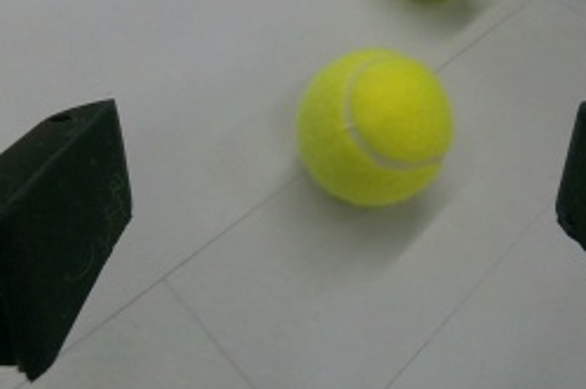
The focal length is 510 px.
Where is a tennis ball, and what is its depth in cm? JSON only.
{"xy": [376, 120], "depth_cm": 19.0}
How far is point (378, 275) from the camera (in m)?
0.219
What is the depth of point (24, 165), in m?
0.073
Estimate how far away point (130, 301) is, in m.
0.202
